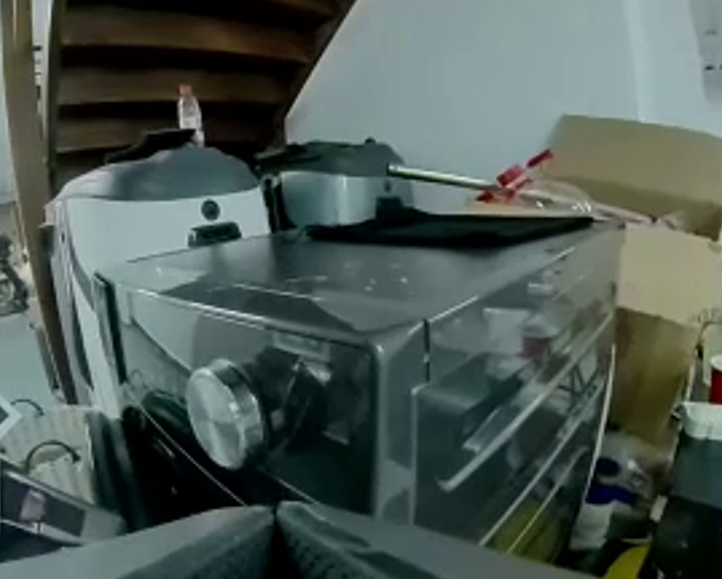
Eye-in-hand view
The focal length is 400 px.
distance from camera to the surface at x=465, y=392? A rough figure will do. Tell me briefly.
I'd say 21 centimetres.
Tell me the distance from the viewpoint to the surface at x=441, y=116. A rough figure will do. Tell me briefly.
About 163 centimetres.
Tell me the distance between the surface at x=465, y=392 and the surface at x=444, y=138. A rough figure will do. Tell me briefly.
Somewhere around 162 centimetres.
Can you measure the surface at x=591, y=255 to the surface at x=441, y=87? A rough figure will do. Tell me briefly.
144 centimetres or so.
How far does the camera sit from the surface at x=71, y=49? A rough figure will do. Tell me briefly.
Approximately 112 centimetres.
